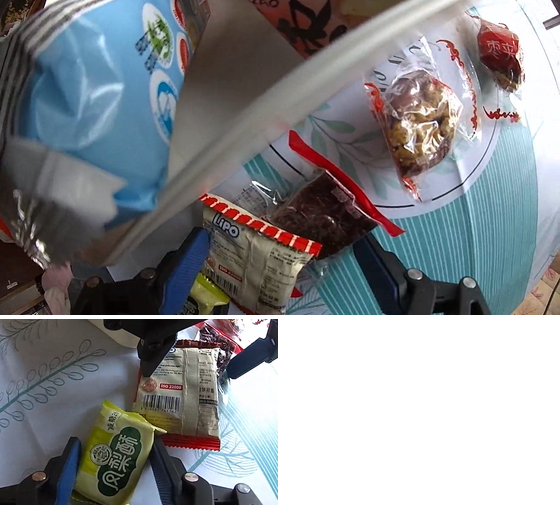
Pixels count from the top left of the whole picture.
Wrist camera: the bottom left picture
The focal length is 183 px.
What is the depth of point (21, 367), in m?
0.158
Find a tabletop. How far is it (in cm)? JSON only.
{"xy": [43, 361], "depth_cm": 16.0}
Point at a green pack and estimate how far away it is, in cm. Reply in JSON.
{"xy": [118, 467], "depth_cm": 10.3}
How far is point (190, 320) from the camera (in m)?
0.075
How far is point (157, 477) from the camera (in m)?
0.096
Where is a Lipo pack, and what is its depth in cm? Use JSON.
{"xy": [185, 397], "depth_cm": 12.4}
